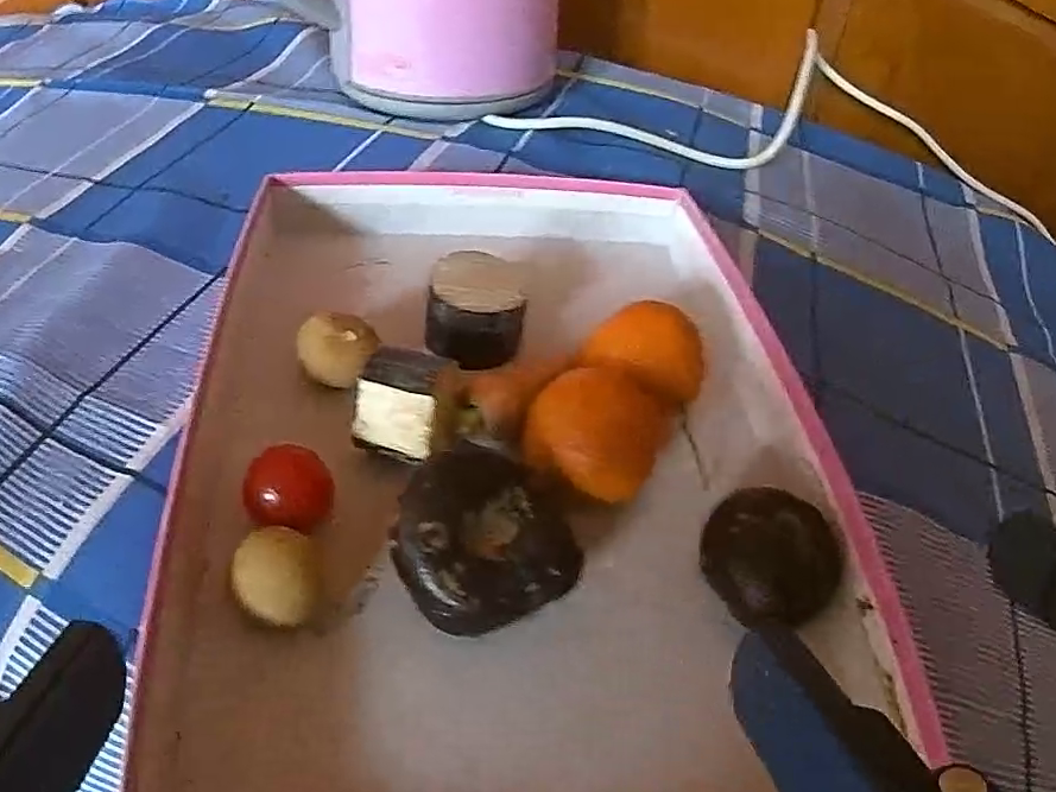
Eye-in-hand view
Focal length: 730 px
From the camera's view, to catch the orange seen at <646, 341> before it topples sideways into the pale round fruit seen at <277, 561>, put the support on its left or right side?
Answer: left
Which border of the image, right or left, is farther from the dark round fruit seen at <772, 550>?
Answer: left
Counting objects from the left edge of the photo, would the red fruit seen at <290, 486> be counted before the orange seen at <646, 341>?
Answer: yes
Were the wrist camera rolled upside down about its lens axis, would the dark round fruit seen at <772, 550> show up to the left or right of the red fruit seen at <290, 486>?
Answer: left
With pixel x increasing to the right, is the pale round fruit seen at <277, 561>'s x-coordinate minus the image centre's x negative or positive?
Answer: negative
